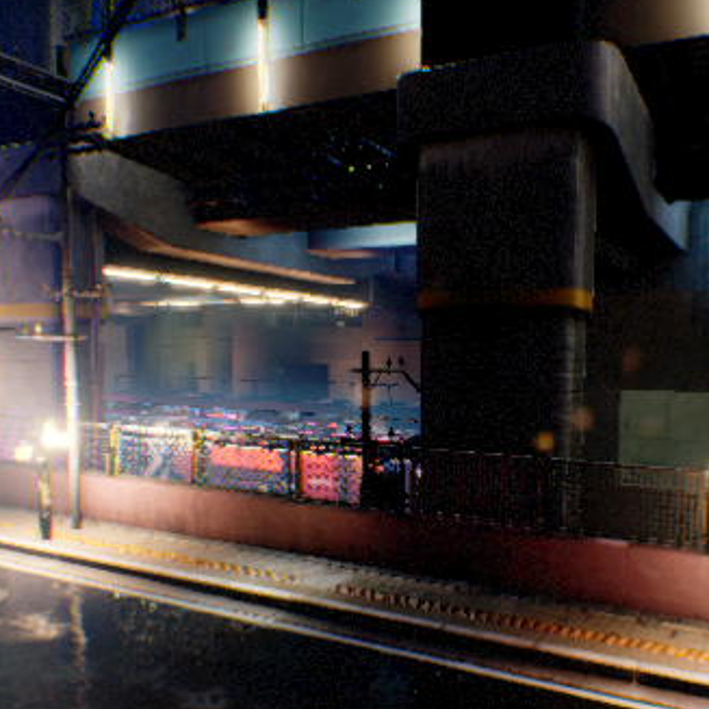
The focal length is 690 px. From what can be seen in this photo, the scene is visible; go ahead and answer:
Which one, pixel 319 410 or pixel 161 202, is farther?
pixel 319 410

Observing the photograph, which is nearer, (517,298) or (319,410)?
(517,298)

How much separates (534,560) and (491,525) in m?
0.97

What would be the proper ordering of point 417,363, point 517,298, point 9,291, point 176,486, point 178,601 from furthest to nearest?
point 417,363 → point 9,291 → point 176,486 → point 517,298 → point 178,601

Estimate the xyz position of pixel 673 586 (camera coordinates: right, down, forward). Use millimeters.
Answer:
(4734, 3445, 9372)

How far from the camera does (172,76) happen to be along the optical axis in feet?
61.2

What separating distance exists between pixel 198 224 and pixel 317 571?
1386 centimetres

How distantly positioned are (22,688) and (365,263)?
23.8 meters

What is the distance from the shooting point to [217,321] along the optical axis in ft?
252

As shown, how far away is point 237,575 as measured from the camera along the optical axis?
40.0ft

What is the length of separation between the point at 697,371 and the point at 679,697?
13.9 metres

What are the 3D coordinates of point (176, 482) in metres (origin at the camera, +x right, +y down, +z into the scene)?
(-3.59, 2.78, 15.18)

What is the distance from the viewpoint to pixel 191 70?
59.9 ft

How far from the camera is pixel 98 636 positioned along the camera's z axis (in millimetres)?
10238

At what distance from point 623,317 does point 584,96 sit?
1022cm

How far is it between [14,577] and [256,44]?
484 inches

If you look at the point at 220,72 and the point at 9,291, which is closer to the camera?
the point at 220,72

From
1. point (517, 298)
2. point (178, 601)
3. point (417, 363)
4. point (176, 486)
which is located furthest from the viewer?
point (417, 363)

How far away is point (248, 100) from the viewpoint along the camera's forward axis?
17281mm

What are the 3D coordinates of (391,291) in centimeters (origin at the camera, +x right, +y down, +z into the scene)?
(212, -297, 3522)

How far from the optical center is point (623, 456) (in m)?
20.4

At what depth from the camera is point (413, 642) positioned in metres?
9.42

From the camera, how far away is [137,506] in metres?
15.9
